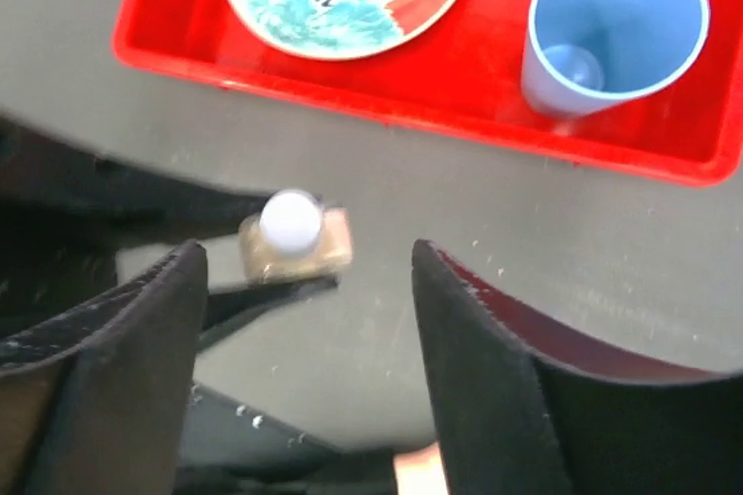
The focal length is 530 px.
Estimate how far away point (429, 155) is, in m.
0.425
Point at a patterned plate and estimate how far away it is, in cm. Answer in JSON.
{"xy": [320, 8], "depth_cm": 43.7}
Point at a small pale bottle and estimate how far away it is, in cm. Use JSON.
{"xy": [300, 238], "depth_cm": 12.9}
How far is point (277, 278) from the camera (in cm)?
16.4
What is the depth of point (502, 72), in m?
0.413
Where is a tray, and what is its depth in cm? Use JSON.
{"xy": [449, 82], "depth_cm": 42.2}
